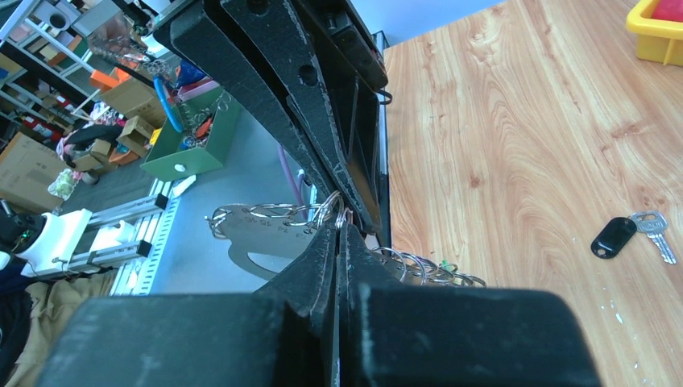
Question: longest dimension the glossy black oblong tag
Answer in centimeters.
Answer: 4.8 centimeters

